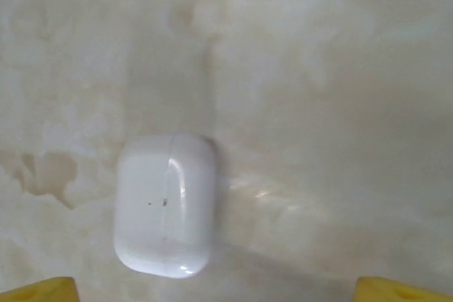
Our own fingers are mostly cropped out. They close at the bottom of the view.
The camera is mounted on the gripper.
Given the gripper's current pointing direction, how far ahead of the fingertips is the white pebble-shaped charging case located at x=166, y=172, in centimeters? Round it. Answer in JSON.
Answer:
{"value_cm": 6}
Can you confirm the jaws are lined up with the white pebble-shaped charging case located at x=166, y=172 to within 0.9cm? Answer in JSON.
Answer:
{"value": false}
